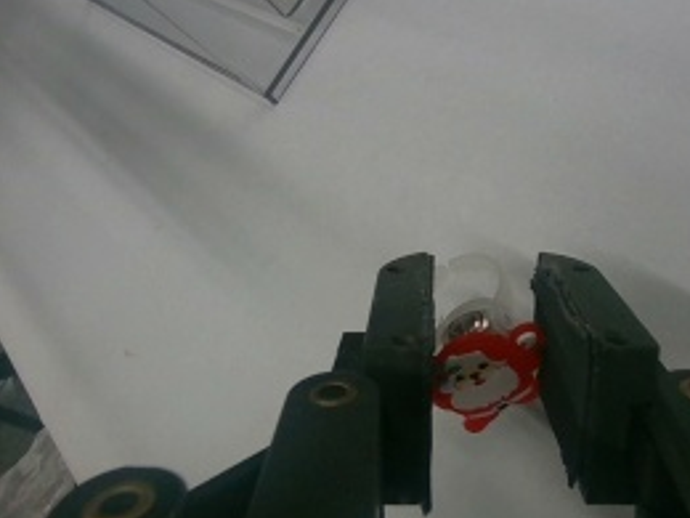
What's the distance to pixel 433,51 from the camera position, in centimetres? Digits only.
16.1
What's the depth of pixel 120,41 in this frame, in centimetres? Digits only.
26.4
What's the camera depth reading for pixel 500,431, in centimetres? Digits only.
11.5
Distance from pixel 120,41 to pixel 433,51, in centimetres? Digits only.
16.1
